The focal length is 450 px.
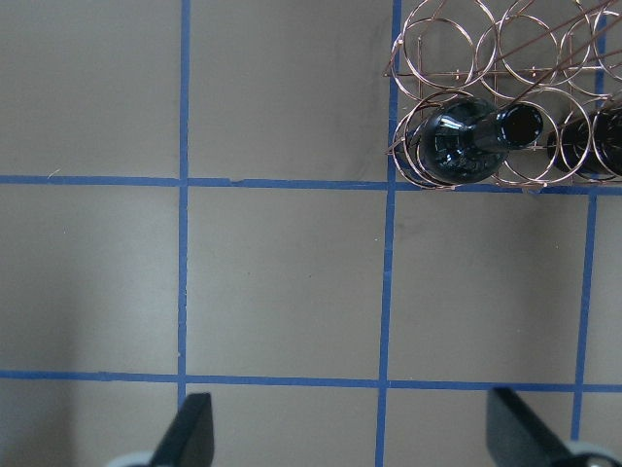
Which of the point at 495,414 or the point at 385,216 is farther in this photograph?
the point at 385,216

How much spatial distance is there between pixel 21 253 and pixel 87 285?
0.088 metres

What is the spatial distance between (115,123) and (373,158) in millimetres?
305

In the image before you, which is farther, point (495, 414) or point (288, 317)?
point (288, 317)

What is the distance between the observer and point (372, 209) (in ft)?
1.739

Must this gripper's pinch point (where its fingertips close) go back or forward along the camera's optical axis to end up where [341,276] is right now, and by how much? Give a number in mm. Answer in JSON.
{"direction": "forward", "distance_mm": 377}

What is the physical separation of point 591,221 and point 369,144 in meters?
0.277

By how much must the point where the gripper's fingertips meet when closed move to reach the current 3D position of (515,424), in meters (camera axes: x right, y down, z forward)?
(0.044, -0.006, -0.036)

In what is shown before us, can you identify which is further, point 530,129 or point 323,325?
point 323,325

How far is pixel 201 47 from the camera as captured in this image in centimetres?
51.7

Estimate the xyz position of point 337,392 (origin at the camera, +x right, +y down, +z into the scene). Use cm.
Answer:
(2.5, 19.7, 54.7)

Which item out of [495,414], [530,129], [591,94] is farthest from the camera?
[591,94]

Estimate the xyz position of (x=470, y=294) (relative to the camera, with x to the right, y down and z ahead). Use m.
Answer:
(0.184, 0.076, 0.537)

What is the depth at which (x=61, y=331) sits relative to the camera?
1.784 feet

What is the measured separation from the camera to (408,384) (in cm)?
54.6

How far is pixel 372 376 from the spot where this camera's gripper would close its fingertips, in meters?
0.407

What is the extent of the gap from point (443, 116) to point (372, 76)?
0.181 meters

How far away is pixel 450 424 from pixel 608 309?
0.235 meters

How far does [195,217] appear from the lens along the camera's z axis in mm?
532

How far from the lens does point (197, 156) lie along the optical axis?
52.6cm

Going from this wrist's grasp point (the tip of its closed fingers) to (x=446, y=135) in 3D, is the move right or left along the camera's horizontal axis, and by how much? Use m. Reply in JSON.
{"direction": "right", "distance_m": 0.092}

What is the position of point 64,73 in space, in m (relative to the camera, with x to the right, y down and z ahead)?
(-0.293, -0.183, 0.520)

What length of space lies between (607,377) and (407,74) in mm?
438

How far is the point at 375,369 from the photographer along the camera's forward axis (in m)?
0.544

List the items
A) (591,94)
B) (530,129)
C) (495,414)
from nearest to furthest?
(495,414) → (530,129) → (591,94)

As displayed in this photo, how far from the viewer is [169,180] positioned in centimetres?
52.9

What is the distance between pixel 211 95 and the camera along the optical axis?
0.521 m
